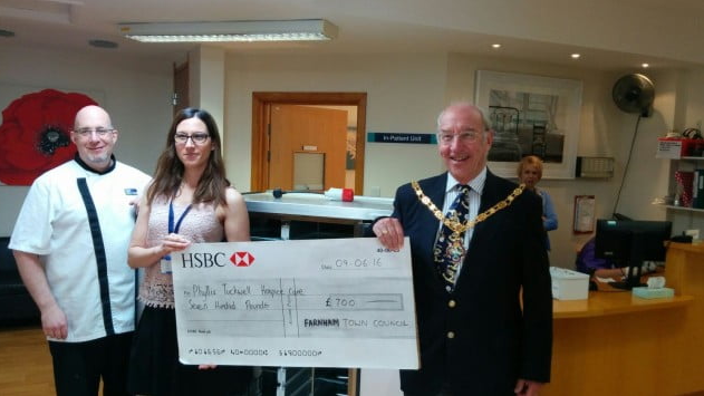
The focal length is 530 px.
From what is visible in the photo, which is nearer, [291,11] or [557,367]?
[557,367]

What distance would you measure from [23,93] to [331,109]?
2.94 metres

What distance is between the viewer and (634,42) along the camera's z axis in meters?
4.11

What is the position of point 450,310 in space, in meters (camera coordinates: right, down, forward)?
(0.27, 0.31, 1.46)

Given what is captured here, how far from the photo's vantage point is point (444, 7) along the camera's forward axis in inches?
138

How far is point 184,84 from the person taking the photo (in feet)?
16.5

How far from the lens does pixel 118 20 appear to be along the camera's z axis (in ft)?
12.1

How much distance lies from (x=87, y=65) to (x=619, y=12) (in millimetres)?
4710

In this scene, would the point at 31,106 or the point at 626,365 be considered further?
the point at 31,106

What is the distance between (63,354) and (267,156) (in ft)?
10.8

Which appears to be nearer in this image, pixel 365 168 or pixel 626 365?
pixel 626 365

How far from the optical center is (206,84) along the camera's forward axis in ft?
14.6

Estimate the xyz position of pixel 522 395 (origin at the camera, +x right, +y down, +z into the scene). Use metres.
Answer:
(0.49, 0.57, 1.52)

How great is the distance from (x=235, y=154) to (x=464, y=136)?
3636 mm

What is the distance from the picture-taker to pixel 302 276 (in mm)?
1632

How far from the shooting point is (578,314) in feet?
8.33

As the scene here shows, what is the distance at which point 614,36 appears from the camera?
4.03m

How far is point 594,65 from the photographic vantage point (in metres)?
4.71

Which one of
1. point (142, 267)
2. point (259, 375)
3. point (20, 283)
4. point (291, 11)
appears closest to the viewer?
point (142, 267)

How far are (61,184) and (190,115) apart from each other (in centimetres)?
57

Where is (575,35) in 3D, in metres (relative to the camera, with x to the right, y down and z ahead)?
(1.65, -1.21, 3.90)

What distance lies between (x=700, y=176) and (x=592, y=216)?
0.99 meters

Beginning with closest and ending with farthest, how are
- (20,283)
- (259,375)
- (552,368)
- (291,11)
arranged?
(259,375)
(552,368)
(291,11)
(20,283)
